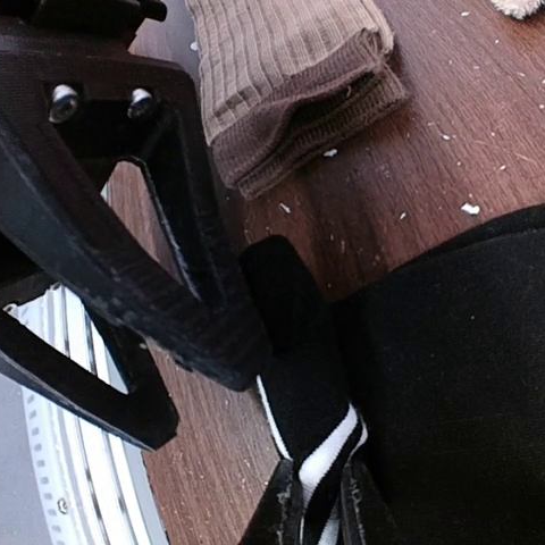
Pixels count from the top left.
The arm brings its fingertips to the brown ribbed sock at (296, 76) by translating the gripper 0.9 cm left, 10.0 cm up and 8.0 cm forward.
